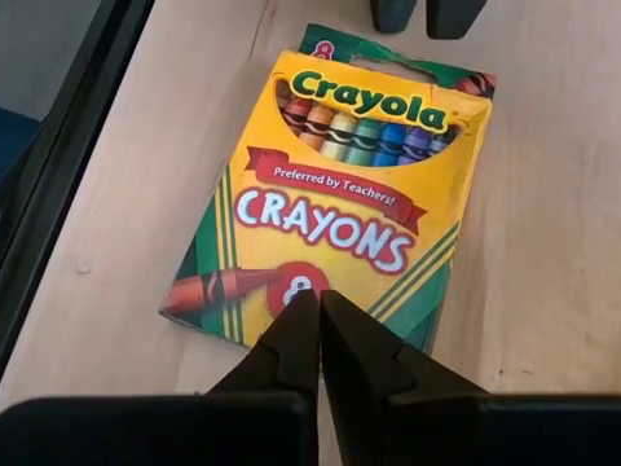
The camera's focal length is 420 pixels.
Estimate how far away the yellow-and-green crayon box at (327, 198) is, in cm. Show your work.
True size ≈ 6.5 cm
Edge pixels: (226, 169), (457, 236)
Apparent size = √((457 − 226)² + (236 − 169)²) = 241 px
Depth = focal length × true size ÷ apparent size = 420 × 6.5 ÷ 241 = 11.3 cm
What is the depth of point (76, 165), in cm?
13.6
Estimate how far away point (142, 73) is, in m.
0.148
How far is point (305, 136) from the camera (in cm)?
12.2
